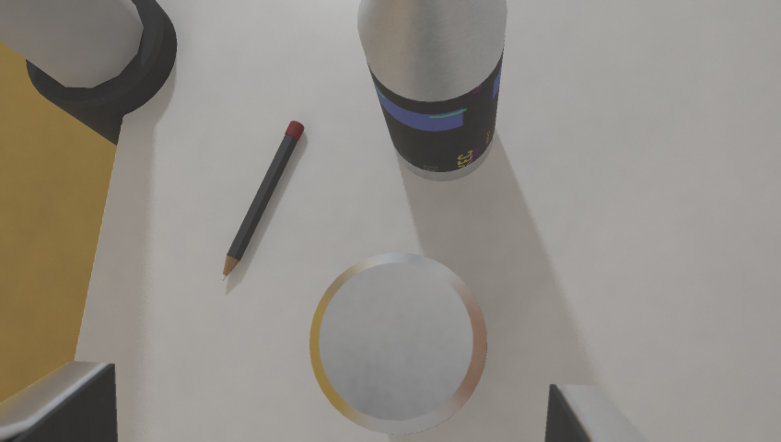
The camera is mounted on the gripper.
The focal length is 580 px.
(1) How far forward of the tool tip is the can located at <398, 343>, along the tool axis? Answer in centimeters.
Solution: About 6.7 centimeters.
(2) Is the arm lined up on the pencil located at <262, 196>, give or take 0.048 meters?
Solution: No.
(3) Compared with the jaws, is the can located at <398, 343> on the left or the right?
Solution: Right.
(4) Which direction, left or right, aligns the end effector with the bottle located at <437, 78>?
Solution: Right.
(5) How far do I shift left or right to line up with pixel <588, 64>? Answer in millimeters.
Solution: 118 millimeters to the right.
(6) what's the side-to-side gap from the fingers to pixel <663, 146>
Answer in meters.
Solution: 0.152 meters to the right.
